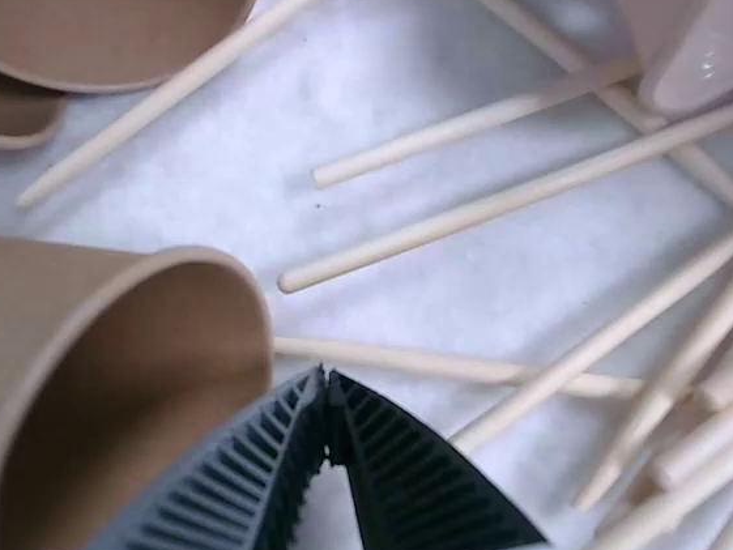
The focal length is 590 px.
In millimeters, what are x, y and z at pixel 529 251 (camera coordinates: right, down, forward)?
(40, -6, 145)

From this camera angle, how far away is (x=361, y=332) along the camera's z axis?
0.479 feet

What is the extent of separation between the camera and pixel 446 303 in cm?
14.5

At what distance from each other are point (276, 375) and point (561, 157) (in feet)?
0.293

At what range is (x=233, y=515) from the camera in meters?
0.089

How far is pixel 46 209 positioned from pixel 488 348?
0.409 ft

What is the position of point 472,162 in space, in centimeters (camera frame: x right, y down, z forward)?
(2.7, -2.9, 15.0)

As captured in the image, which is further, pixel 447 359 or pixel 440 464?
pixel 447 359

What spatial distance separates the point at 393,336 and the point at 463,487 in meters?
0.055

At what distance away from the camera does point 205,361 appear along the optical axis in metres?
0.141

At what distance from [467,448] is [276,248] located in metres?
0.068

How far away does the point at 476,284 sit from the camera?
14.5 centimetres

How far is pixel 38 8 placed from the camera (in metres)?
0.152

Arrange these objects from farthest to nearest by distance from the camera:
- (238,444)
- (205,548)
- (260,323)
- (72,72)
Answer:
(72,72)
(260,323)
(238,444)
(205,548)

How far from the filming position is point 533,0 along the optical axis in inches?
6.13

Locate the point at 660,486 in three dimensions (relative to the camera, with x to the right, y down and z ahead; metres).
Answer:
(0.060, 0.043, 0.121)

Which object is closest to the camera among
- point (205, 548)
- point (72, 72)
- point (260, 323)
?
point (205, 548)

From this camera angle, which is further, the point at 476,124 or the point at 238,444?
the point at 476,124

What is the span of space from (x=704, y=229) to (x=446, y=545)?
0.102 m

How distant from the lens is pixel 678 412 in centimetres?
13.1

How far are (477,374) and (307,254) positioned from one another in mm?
52

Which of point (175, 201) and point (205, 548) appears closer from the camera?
point (205, 548)

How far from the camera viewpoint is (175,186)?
0.159 metres
